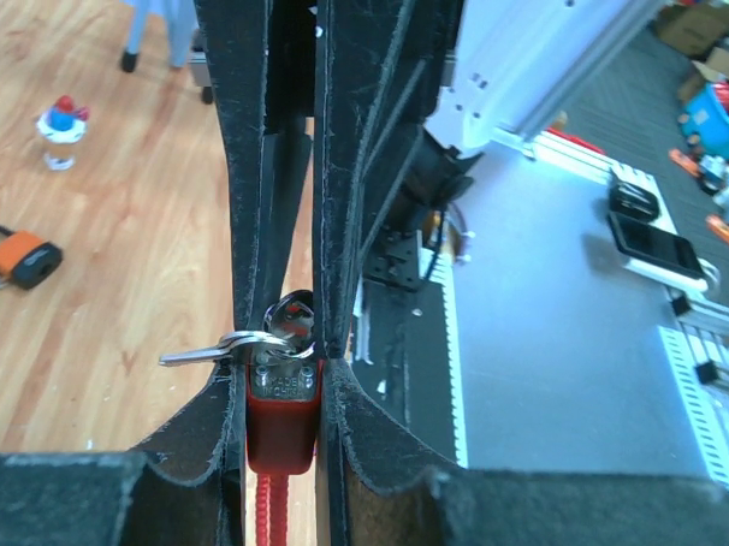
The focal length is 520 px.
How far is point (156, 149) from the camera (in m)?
0.582
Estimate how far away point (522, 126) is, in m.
0.842
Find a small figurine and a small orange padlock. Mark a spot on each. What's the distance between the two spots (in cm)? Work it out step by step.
Small figurine: at (60, 125), depth ~ 48.0 cm
Small orange padlock: at (25, 257), depth ~ 43.7 cm
Difference in the image plane ~ 12.6 cm
Depth difference = 48.0 - 43.7 = 4.3 cm
Distance = sqrt(difference in the image plane**2 + depth difference**2) = sqrt(12.6**2 + 4.3**2) = 13.3 cm
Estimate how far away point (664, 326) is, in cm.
72.4
